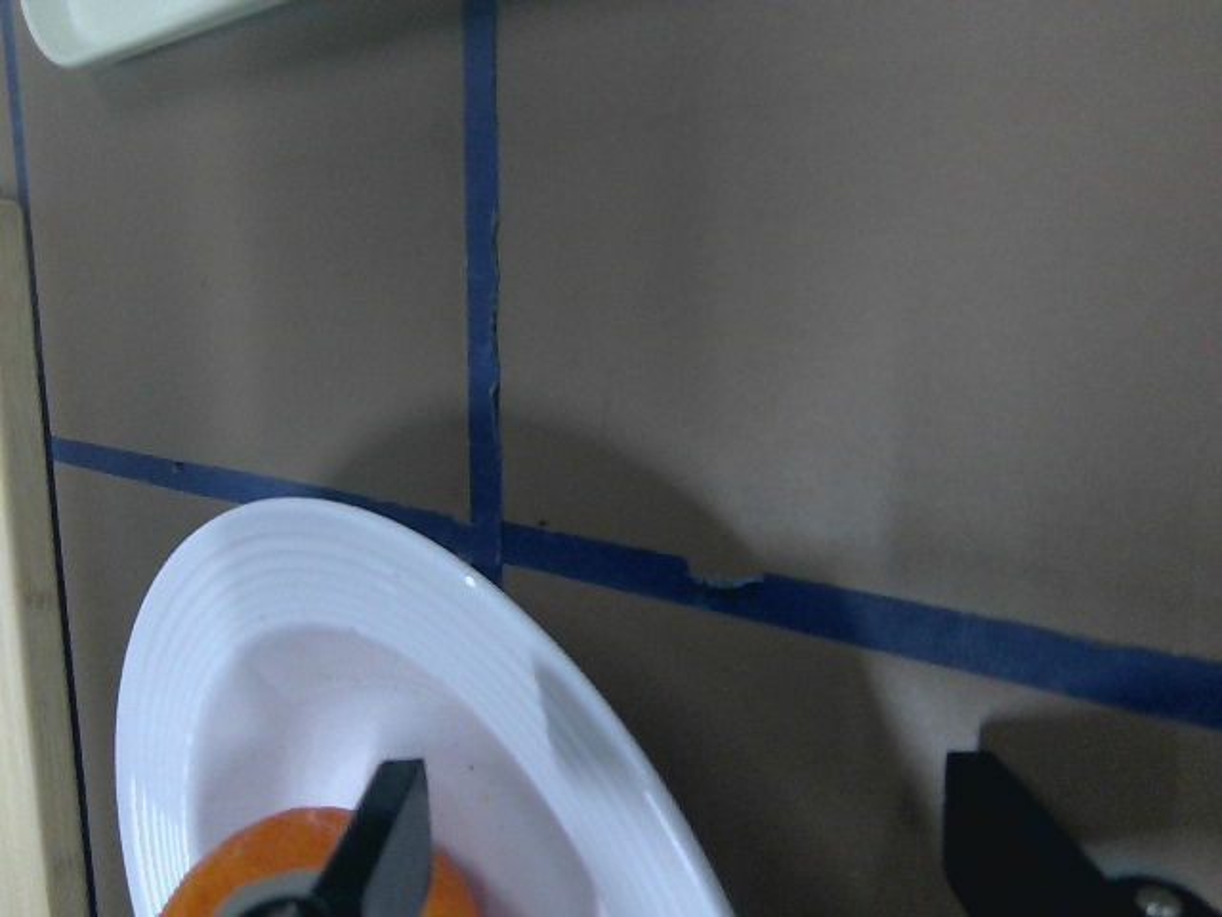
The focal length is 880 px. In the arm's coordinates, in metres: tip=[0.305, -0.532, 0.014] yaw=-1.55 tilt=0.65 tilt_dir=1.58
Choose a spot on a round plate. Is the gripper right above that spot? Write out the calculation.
Round plate: at (312, 644)
Where the gripper would land: (682, 784)
Error right in the picture ≈ -0.095 m
Error up in the picture ≈ 0.012 m
Picture right, in the arm's axes = (cos(yaw), sin(yaw)) = (cos(-1.55), sin(-1.55)) = (0.021, -1.000)
Picture up, in the arm's axes = (-sin(yaw), cos(yaw)) = (1.000, 0.021)
Move = error right * picture right + error up * picture up = -0.095 * (0.021, -1.000) + 0.012 * (1.000, 0.021) = (0.010, 0.095) m
Goal = tip + move = (0.305, -0.532) + (0.010, 0.095) = (0.315, -0.437) m
Length of the move = sqrt(0.010^2 + 0.095^2) = 0.096 m
Lined up (within 0.02 m)? 0.096 >= 0.02, so no
